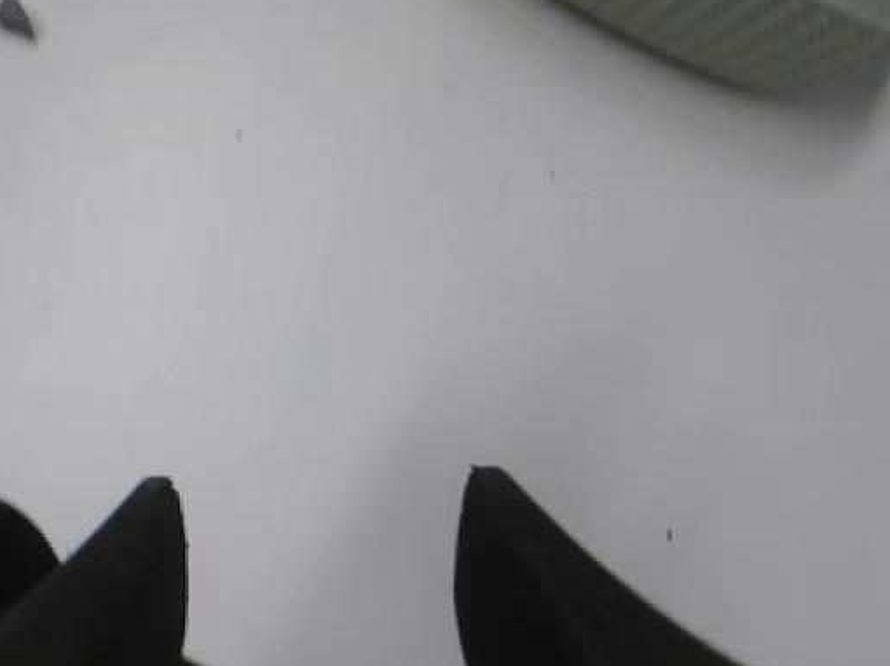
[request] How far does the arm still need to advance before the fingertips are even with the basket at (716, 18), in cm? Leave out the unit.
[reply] 22.2
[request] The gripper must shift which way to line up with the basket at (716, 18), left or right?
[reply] right
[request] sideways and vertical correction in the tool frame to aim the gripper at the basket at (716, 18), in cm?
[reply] right: 14.1 / up: 5.8
